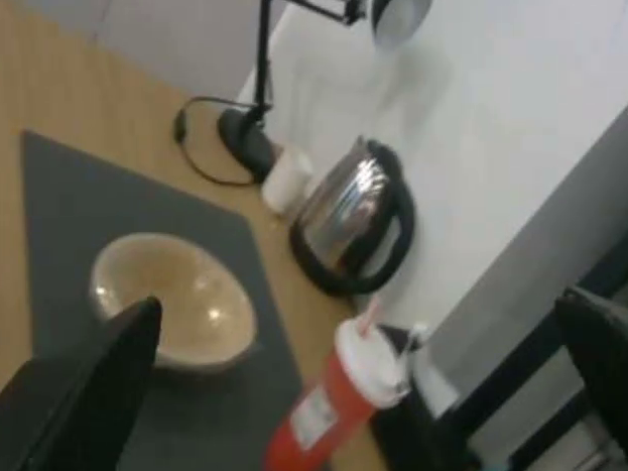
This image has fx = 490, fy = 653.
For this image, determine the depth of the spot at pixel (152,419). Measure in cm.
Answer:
It's roughly 54.6 centimetres from the lens.
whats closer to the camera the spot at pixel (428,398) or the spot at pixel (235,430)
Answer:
The nearer one is the spot at pixel (235,430).
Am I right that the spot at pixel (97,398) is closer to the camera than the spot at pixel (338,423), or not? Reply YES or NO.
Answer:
YES
